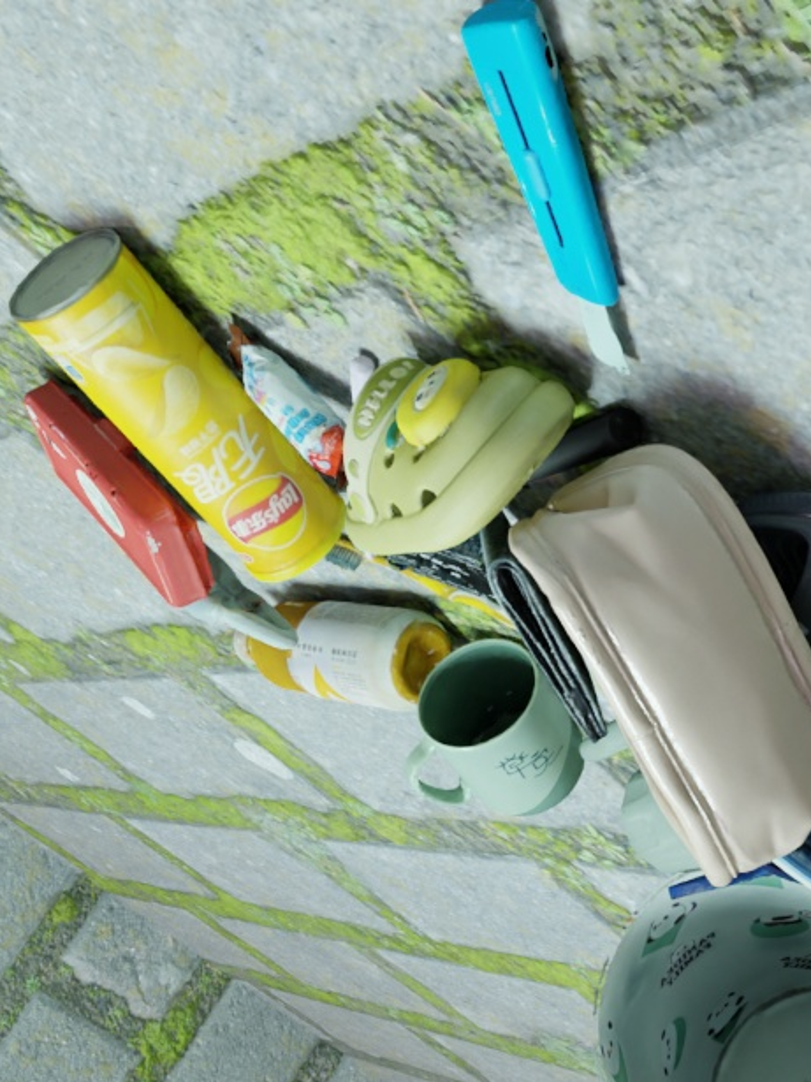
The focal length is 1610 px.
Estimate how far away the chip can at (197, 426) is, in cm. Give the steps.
Opposite edges: (46, 255), (313, 566)
Real span across the line of sight ≈ 22.8 cm
Span in pixels = √((313 - 46)² + (566 - 255)²) = 410 px
Depth = focal length · real span / span in pixels = 1610 · 22.8 / 410 = 89.5 cm
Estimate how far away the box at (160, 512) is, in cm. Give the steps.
Opposite edges: (43, 383), (284, 650)
Real span across the line of sight ≈ 22.7 cm
Span in pixels = √((284 - 43)² + (650 - 383)²) = 360 px
Depth = focal length · real span / span in pixels = 1610 · 22.7 / 360 = 101.5 cm
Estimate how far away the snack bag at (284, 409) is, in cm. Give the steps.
Opposite edges: (230, 336), (343, 457)
Real span across the line of sight ≈ 8.9 cm
Span in pixels = √((343 - 230)² + (457 - 336)²) = 166 px
Depth = focal length · real span / span in pixels = 1610 · 8.9 / 166 = 86.3 cm
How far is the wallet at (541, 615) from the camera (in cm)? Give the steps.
Opposite edges: (484, 527), (597, 740)
Real span across the line of sight ≈ 12.9 cm
Span in pixels = √((597 - 484)² + (740 - 527)²) = 241 px
Depth = focal length · real span / span in pixels = 1610 · 12.9 / 241 = 86.2 cm
